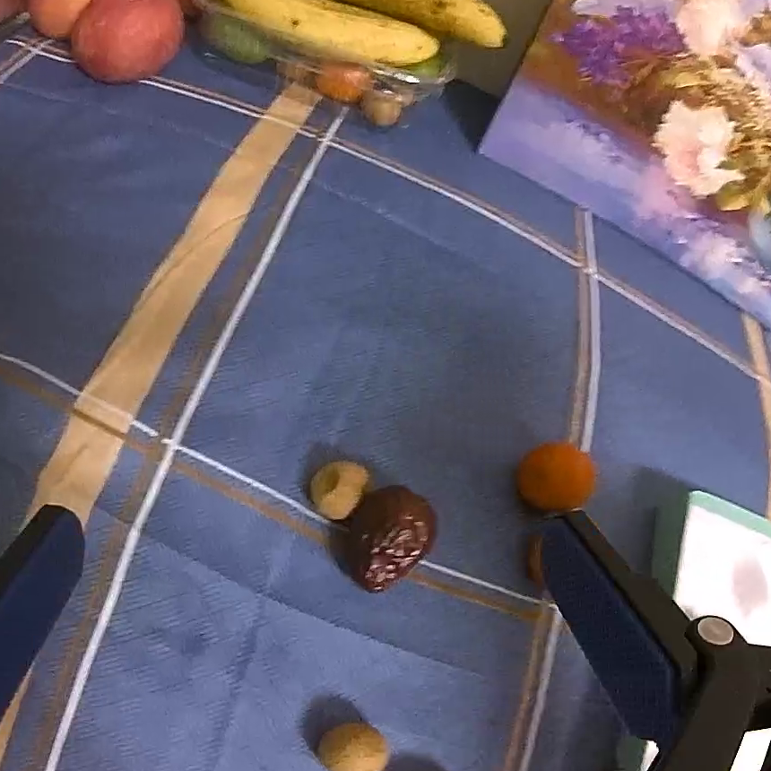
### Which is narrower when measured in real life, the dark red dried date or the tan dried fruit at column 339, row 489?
the tan dried fruit

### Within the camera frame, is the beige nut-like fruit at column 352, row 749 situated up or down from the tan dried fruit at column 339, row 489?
down

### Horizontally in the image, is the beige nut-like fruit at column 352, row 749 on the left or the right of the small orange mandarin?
left

